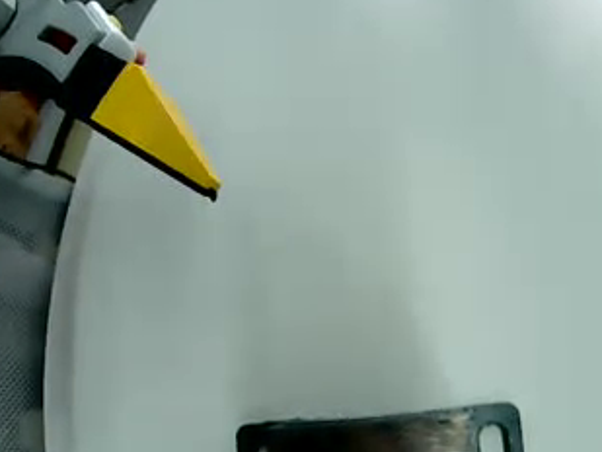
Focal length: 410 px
distance camera the spot at pixel (528,345)
A) 294 mm
B) 500 mm
C) 173 mm
=> C
Which would the camera see as farther away: the spot at pixel (464,320) or the spot at pixel (139,30)?
A) the spot at pixel (464,320)
B) the spot at pixel (139,30)
=> B
In terms of depth, which comes first from the camera: the spot at pixel (339,322) or the spot at pixel (125,102)?
A) the spot at pixel (125,102)
B) the spot at pixel (339,322)
=> A
Can you tell how far the spot at pixel (501,415) is from the camera?
A) 90 mm
B) 158 mm
C) 29 mm
D) 51 mm
=> B
distance from camera to the spot at pixel (160,16)?
A) 852 mm
B) 190 mm
C) 402 mm
D) 1805 mm
=> C
How far from the spot at pixel (139,30) is the spot at pixel (501,415)?
A) 481 mm
B) 238 mm
=> A
